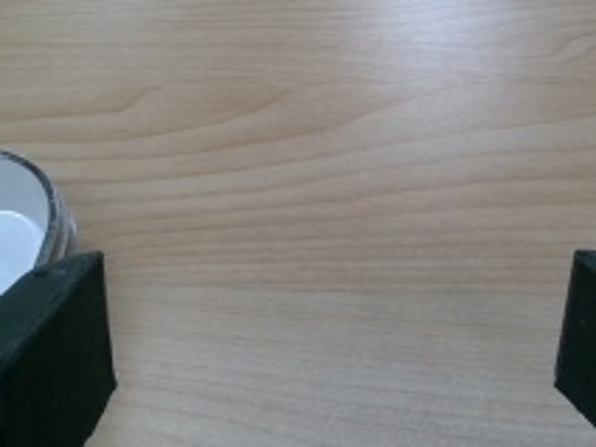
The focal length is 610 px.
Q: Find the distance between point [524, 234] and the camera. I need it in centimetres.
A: It's roughly 17.5 cm from the lens.
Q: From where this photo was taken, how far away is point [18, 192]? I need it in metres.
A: 0.183 m.
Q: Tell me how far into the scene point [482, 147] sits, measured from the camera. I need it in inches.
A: Estimated at 7.7 in.
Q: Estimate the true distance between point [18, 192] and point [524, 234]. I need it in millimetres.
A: ~149 mm
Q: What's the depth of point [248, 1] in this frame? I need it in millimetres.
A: Looks like 259 mm.
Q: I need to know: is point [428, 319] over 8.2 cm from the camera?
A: yes
